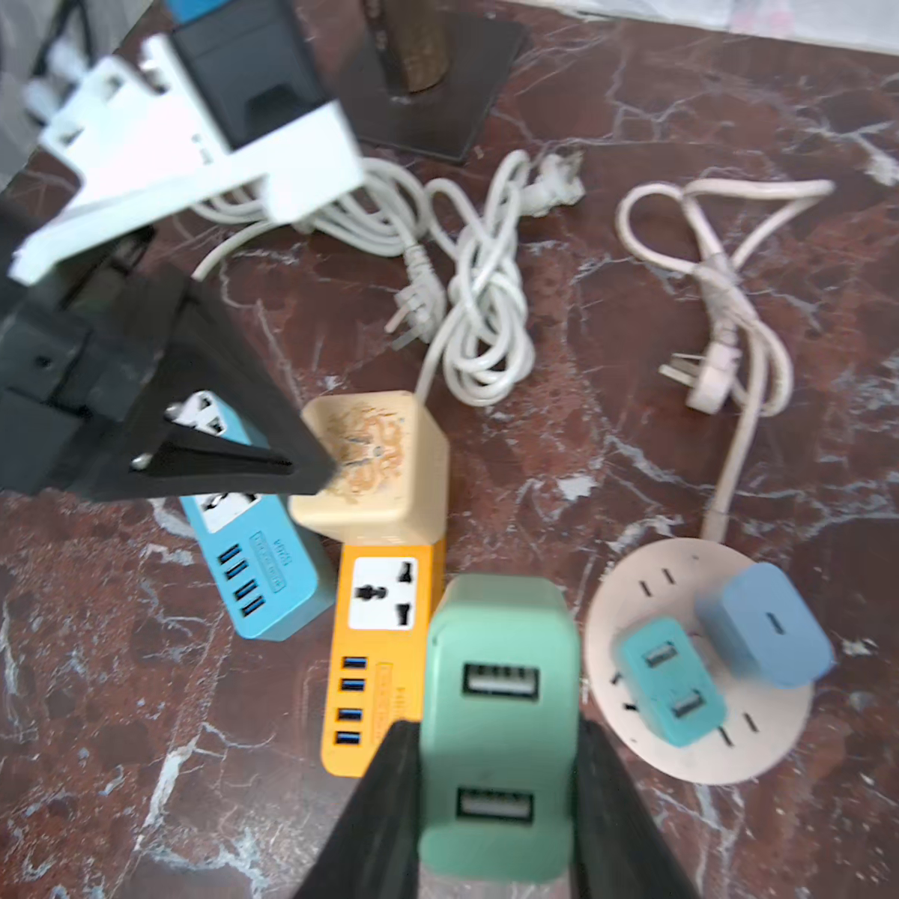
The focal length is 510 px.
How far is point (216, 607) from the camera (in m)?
0.300
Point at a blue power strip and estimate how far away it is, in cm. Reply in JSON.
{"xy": [270, 569], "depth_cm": 27.2}
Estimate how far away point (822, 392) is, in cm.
29.7
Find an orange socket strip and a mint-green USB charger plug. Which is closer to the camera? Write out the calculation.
Orange socket strip: pixel (389, 578), depth ≈ 26.3 cm
Mint-green USB charger plug: pixel (504, 647), depth ≈ 8.1 cm
Compare the depths: 8.1 < 26.3
Answer: mint-green USB charger plug
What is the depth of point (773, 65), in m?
0.380
